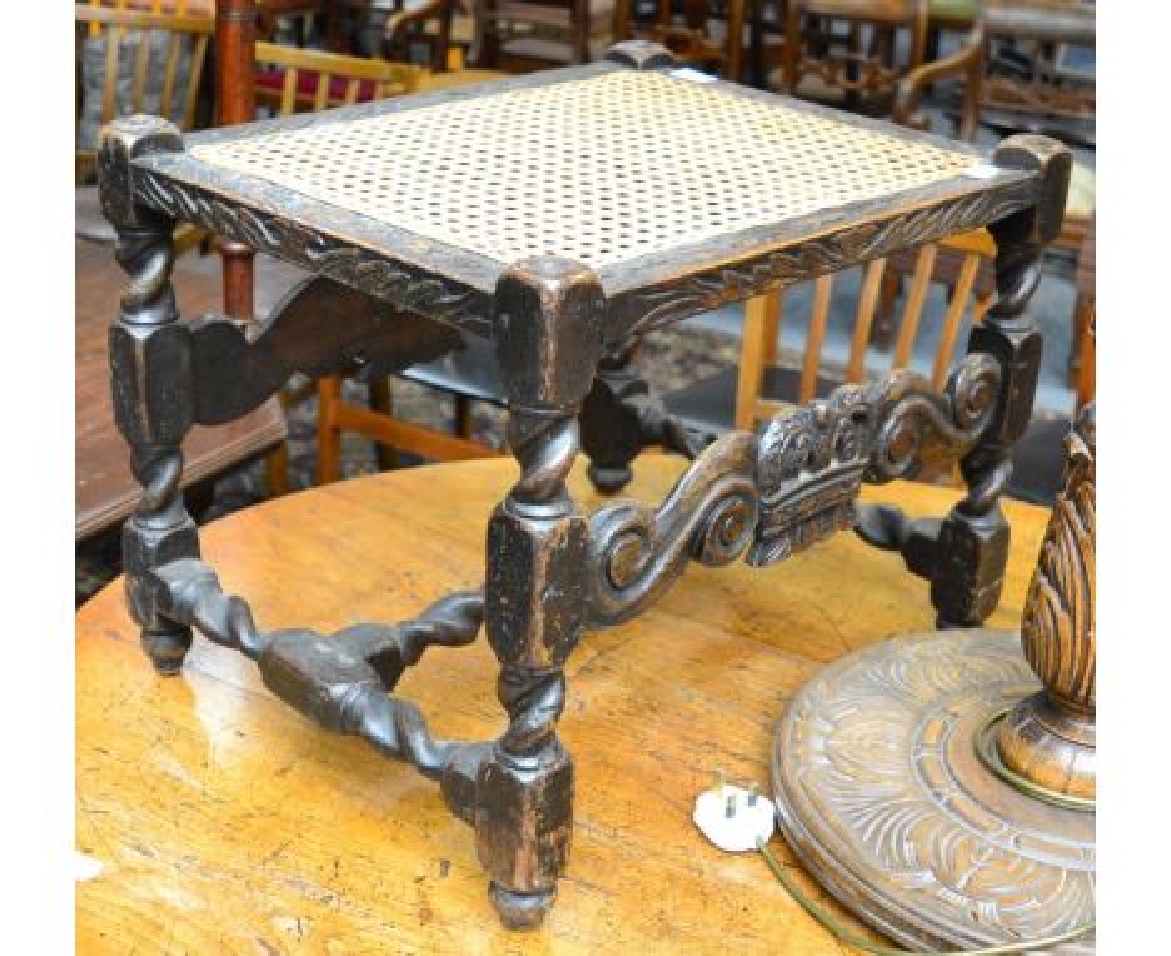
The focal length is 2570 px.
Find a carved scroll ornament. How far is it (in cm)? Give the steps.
Location: (786, 481)
Edges: (591, 581), (997, 376)
Apparent span = sqrt((997 - 591)^2 + (581 - 376)^2) = 455 px
Real span: about 30.3 cm
Depth = focal length * real span / apparent span = 2570 * 30.3 / 455 = 171.1 cm
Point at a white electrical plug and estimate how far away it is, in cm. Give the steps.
Location: (734, 817)
Edges: (696, 807), (771, 829)
Apparent span = sqrt((771 - 696)^2 + (829 - 807)^2) = 78 px
Real span: about 5.2 cm
Depth = focal length * real span / apparent span = 2570 * 5.2 / 78 = 171.3 cm
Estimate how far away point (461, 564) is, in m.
2.077
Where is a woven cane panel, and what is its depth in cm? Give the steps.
Location: (584, 168)
Edges: (201, 161), (967, 161)
Apparent span = 967 - 201 = 766 px
Real span: about 52.1 cm
Depth = focal length * real span / apparent span = 2570 * 52.1 / 766 = 174.8 cm
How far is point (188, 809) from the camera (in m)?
1.730
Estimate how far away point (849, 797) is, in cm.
167.6
